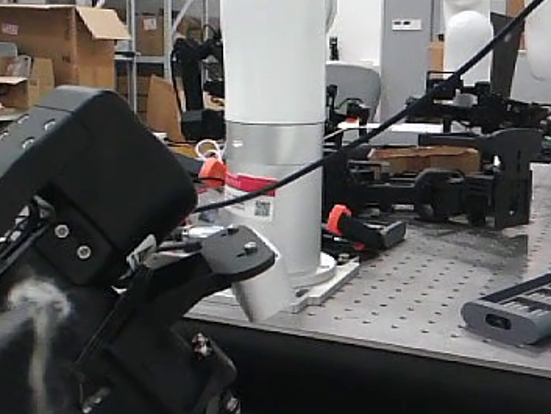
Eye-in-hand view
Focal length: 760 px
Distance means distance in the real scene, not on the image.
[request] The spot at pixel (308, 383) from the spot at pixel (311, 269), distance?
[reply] 136 mm
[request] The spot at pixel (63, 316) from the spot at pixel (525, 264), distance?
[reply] 616 mm
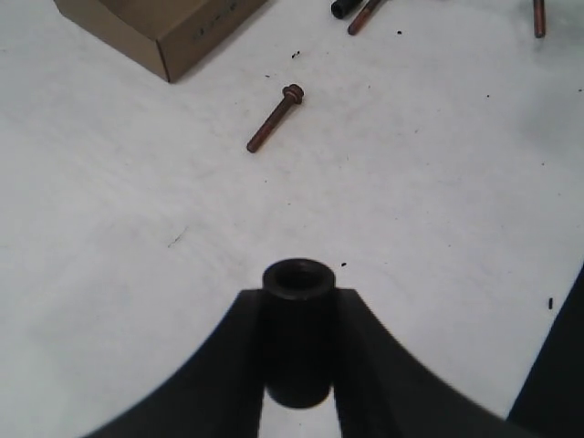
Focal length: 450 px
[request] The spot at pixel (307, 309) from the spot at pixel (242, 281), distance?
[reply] 239 mm
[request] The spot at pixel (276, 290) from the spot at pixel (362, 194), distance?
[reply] 276 mm
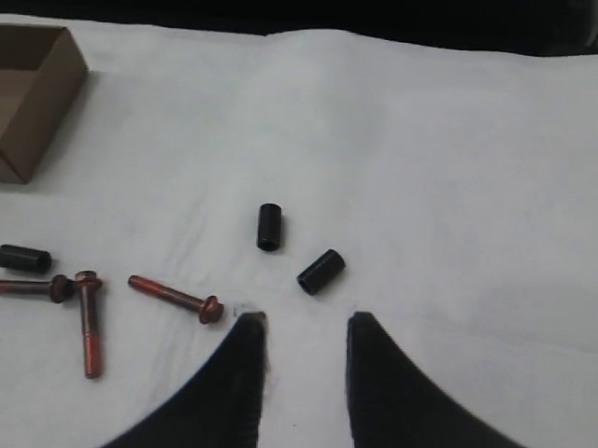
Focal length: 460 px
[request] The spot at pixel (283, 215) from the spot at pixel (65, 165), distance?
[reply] 200 mm
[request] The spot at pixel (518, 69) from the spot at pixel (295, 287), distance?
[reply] 324 mm
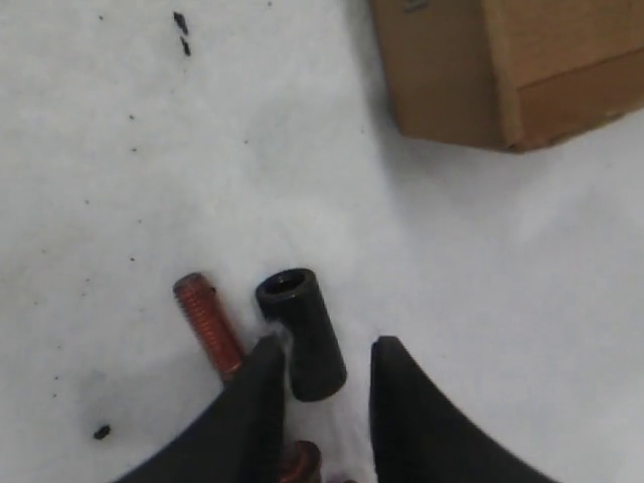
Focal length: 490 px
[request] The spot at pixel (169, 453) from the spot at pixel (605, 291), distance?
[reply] 188 mm
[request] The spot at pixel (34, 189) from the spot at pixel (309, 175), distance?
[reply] 71 mm
